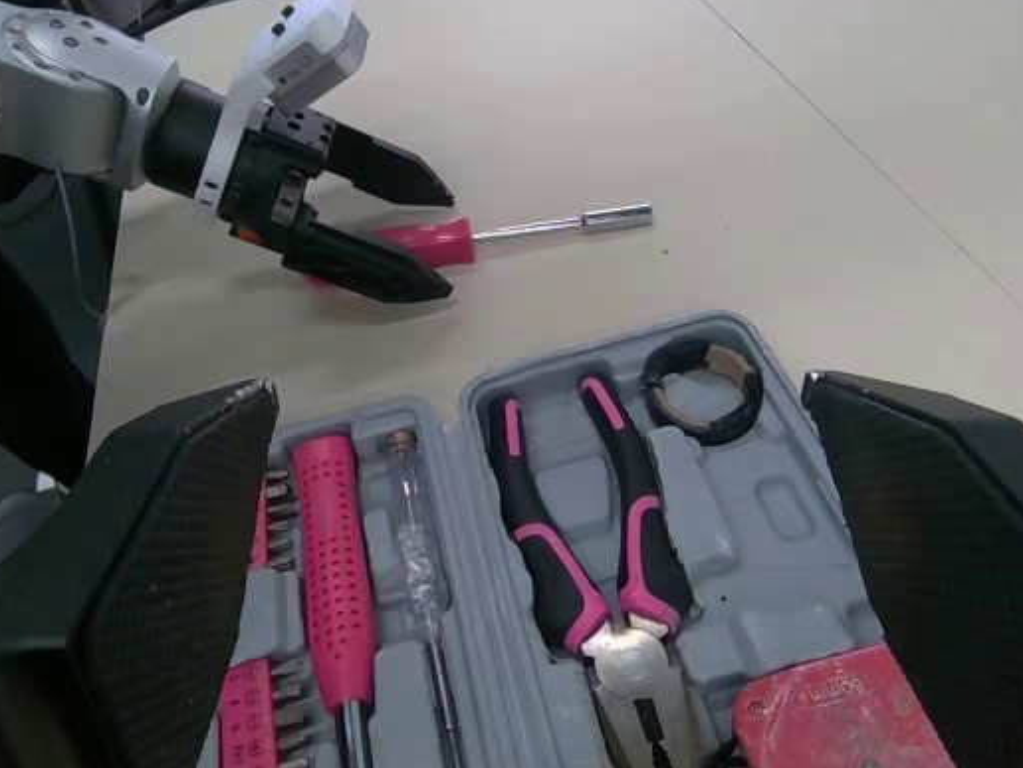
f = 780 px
Input: Is the claim 'the grey plastic tool case seen at [750, 503] is not on the right side of the photo' correct?
Output: No.
Input: Which way should I slide the picture under the crop box to centre the grey plastic tool case seen at [750, 503], right or left?
Output: Left.
Input: Which edge of the photo, left or right, is the pink handle nearer to?
Output: Left.
